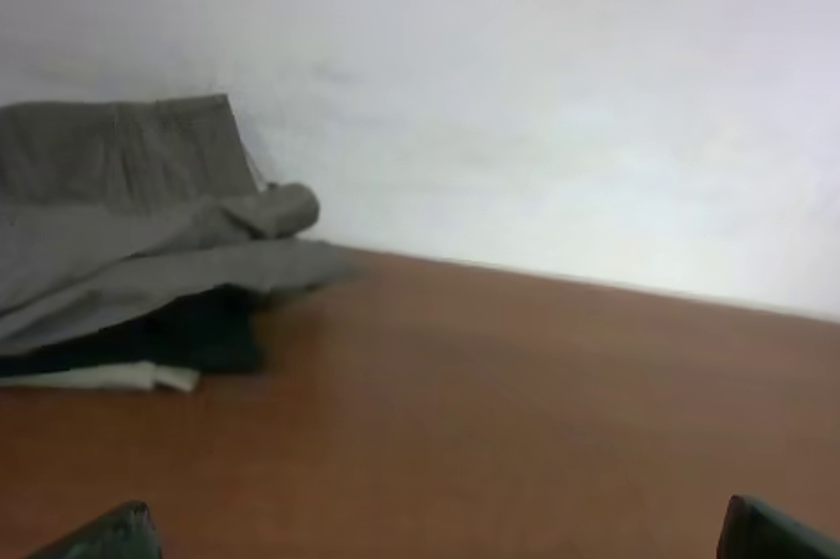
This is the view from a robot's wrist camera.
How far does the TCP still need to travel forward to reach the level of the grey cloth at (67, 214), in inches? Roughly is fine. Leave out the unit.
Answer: 11
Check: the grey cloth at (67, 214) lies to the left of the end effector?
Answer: yes
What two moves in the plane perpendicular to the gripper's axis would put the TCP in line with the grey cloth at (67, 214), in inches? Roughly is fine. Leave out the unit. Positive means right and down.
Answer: [-9, 1]
